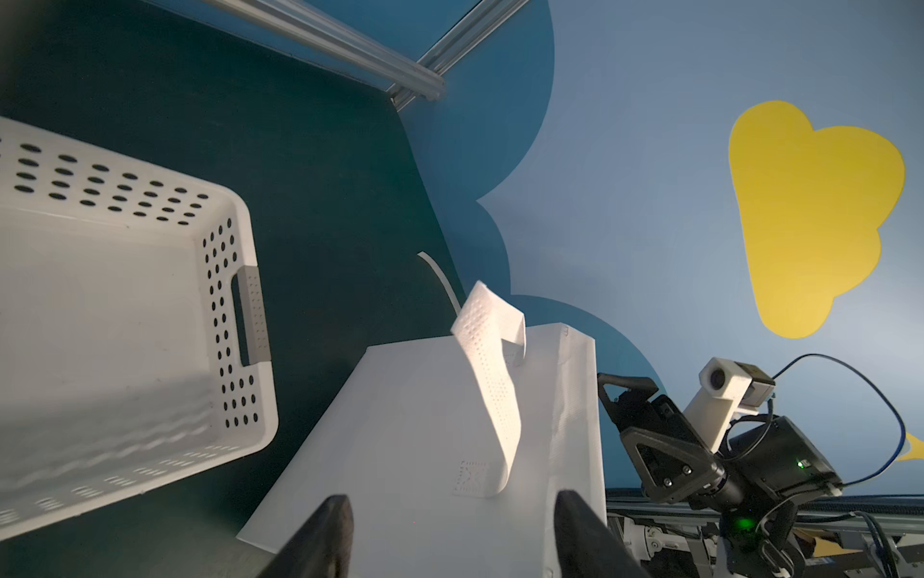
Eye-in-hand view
Laterally, the white perforated basket at x=136, y=402 lies away from the gripper tips by 255 millimetres to the left.
The depth of the white perforated basket at x=136, y=402 is 256 millimetres.
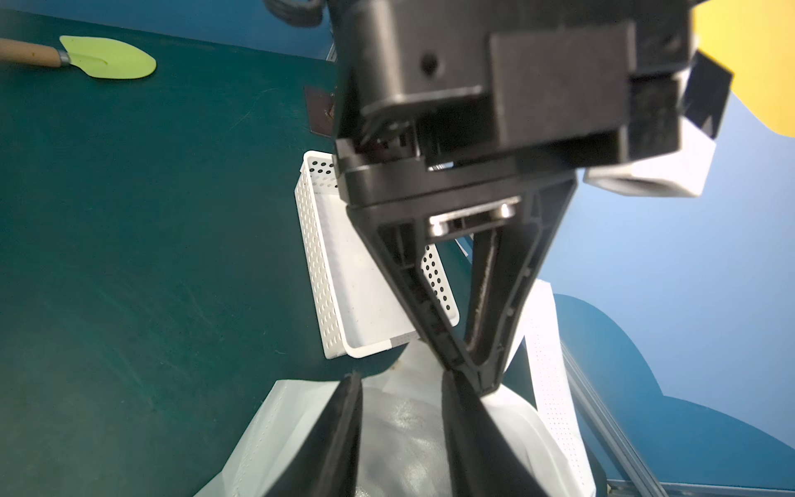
Laterally, the white perforated basket at x=362, y=319 lies away from the gripper tips by 59 millimetres to the left.
The depth of the white perforated basket at x=362, y=319 is 460 millimetres.
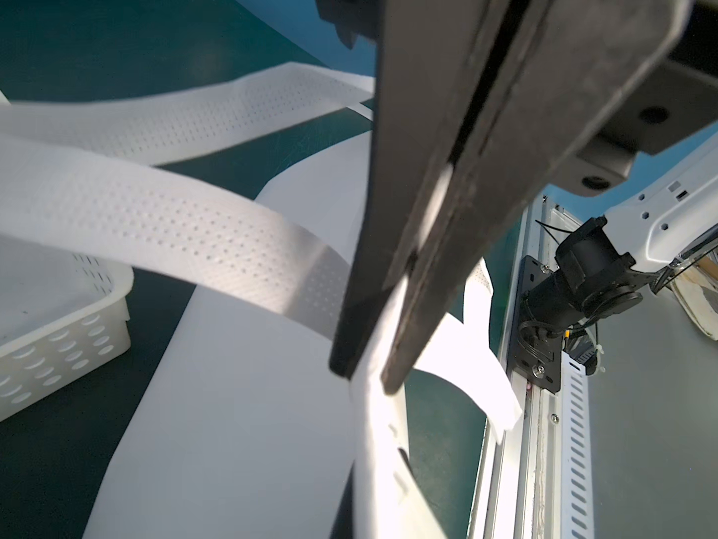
Laterally, the white perforated basket at x=21, y=308 lies away from the gripper tips by 256 millimetres to the left.
The depth of the white perforated basket at x=21, y=308 is 231 millimetres.
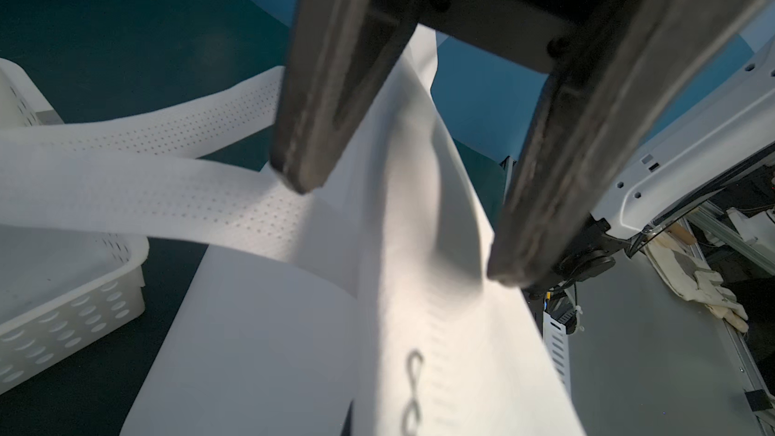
Laterally, the white perforated basket at x=40, y=290 lies away from the gripper tips by 253 millimetres to the left.
The depth of the white perforated basket at x=40, y=290 is 229 millimetres.
